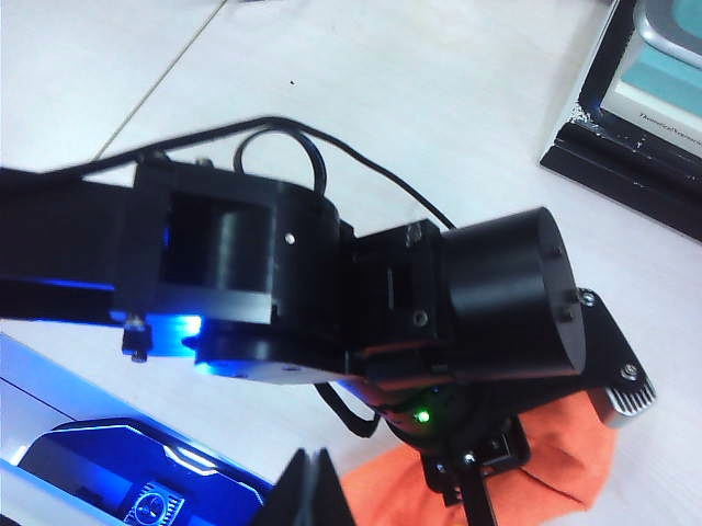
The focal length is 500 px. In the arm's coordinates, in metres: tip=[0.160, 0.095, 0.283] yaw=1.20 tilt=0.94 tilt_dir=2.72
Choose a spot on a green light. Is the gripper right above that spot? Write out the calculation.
Green light: pixel (422, 416)
Where the gripper would land: (320, 462)
Offset right in the picture ≈ 0.048 m
Offset up in the picture ≈ 0.021 m
Picture right, in the arm's axes = (cos(yaw), sin(yaw)) = (cos(1.20), sin(1.20)) = (0.362, 0.932)
Picture up, in the arm's axes = (-sin(yaw), cos(yaw)) = (-0.932, 0.362)
Move = offset right × picture right + offset up × picture up = 0.048 × (0.362, 0.932) + 0.021 × (-0.932, 0.362) = (-0.002, 0.052) m
New position = tip + move = (0.160, 0.095) + (-0.002, 0.052) = (0.158, 0.147) m
Length of the move = √((-0.002)² + 0.052²) = 0.052 m
Lined up (within 0.02 m)? 0.052 ≥ 0.02, so no
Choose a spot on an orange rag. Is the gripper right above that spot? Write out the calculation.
Orange rag: pixel (562, 481)
Where the gripper would land: (320, 462)
Offset right in the picture ≈ 0.142 m
Offset up in the picture ≈ -0.006 m
Picture right, in the arm's axes = (cos(yaw), sin(yaw)) = (cos(1.20), sin(1.20)) = (0.362, 0.932)
Picture up, in the arm's axes = (-sin(yaw), cos(yaw)) = (-0.932, 0.362)
Move = offset right × picture right + offset up × picture up = 0.142 × (0.362, 0.932) + (-0.006) × (-0.932, 0.362) = (0.057, 0.130) m
New position = tip + move = (0.160, 0.095) + (0.057, 0.130) = (0.217, 0.225) m
Length of the move = √(0.057² + 0.130²) = 0.142 m
Lined up (within 0.02 m)? 0.142 ≥ 0.02, so no
